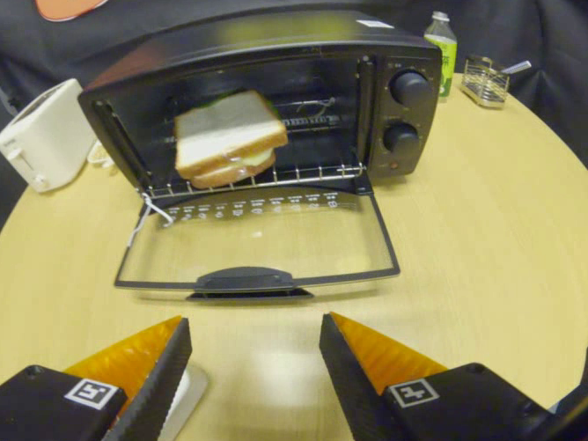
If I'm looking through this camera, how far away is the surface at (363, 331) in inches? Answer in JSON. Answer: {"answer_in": 5.0}
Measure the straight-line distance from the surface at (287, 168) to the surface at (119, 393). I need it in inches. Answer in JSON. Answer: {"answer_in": 11.2}
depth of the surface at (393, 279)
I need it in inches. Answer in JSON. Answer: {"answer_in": 9.9}
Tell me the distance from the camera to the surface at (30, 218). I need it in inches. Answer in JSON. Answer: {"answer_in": 13.2}
